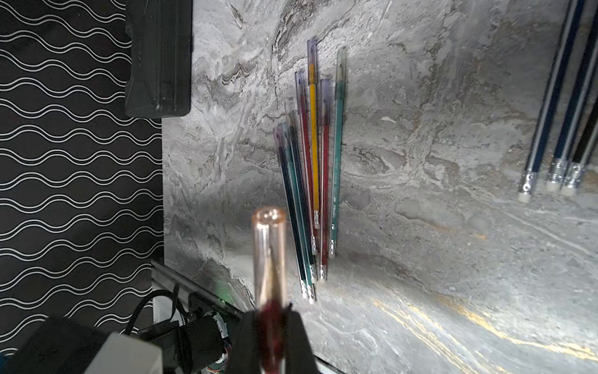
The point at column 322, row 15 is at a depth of 0.304 m.
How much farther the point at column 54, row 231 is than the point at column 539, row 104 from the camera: 0.335 m.
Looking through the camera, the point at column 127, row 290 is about 0.631 m away.
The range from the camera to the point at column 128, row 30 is 0.551 m.
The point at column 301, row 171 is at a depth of 0.336 m.
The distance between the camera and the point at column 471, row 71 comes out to 0.218 m.
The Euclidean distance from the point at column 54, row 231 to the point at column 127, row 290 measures 0.191 m.
